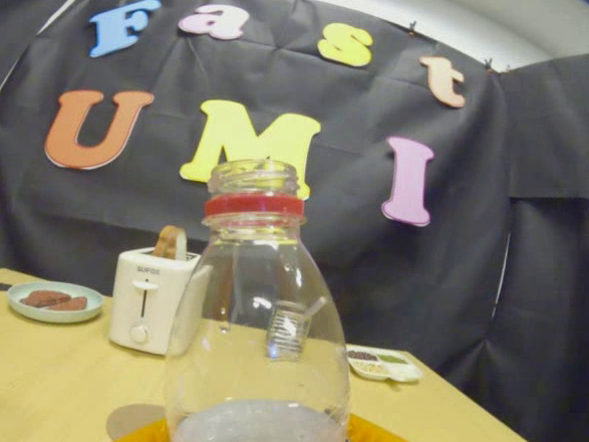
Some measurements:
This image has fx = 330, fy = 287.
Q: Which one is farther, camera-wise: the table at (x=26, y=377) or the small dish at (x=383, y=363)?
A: the small dish
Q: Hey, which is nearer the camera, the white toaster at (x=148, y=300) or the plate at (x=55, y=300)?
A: the white toaster
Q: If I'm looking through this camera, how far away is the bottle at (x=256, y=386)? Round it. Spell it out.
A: three inches
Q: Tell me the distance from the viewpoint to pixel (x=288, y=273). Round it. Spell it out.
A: four inches
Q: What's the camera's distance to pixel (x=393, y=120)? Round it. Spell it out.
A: thirty-nine inches
